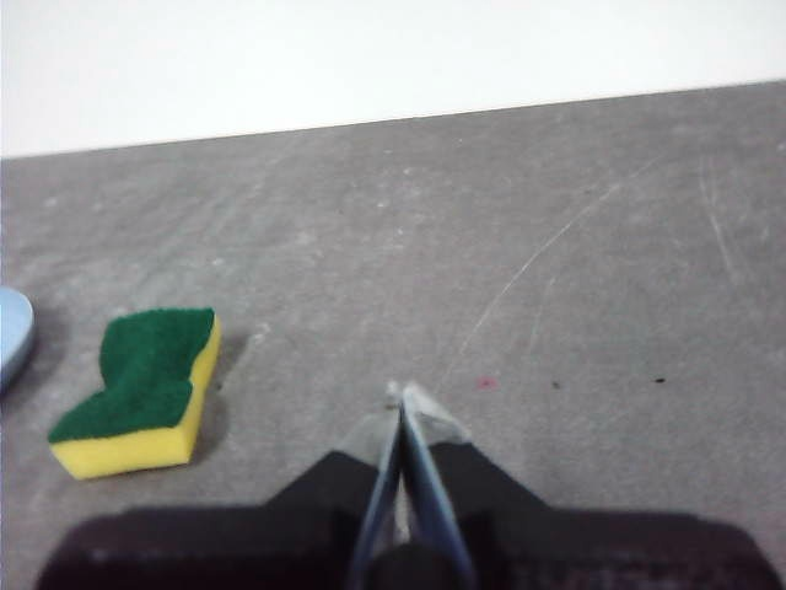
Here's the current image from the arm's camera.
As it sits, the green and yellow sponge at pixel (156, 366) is 3.7 cm tall.
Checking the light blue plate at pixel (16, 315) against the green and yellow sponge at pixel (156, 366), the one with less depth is the green and yellow sponge.
